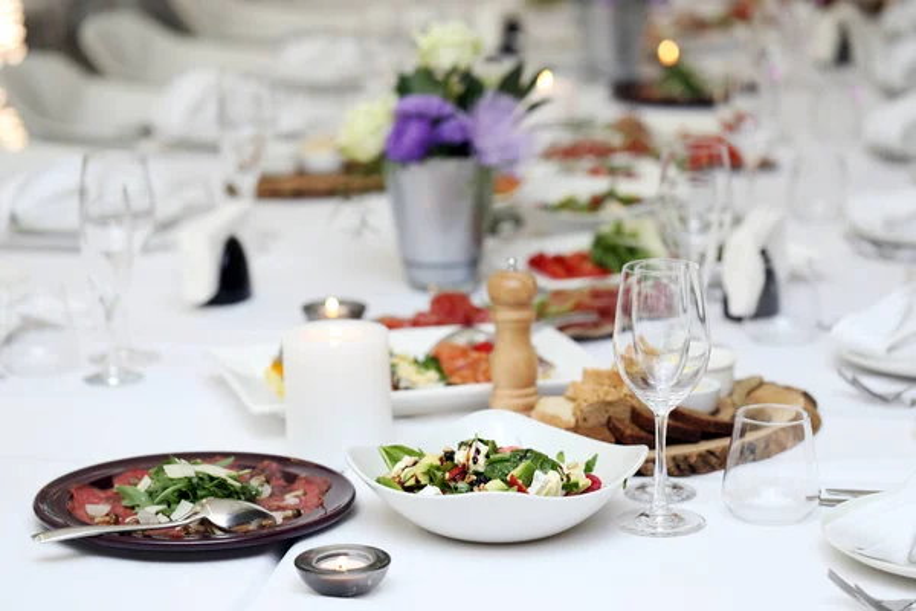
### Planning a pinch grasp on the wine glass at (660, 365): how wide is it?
0.07 m

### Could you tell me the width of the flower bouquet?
0.21 m

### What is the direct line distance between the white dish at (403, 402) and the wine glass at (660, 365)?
0.39 m

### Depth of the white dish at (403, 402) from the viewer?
2.00 m

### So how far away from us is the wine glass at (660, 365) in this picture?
1.67 m

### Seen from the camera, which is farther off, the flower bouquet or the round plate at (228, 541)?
the flower bouquet

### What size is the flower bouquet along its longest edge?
0.31 m

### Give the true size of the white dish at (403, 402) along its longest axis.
0.36 m

